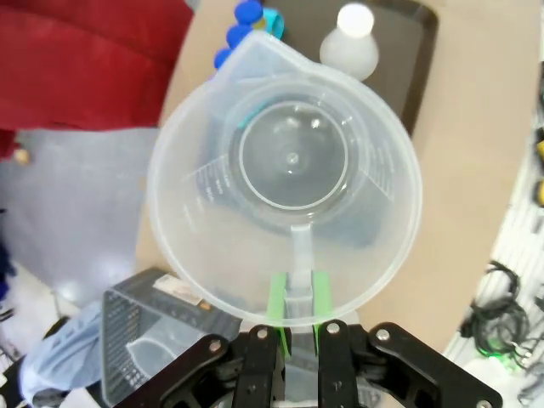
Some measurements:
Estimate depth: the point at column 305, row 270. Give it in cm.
14.9
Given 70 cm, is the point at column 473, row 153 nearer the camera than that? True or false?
true
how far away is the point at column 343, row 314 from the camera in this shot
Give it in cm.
11.2
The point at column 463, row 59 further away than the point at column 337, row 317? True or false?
true
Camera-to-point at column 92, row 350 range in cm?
123.3
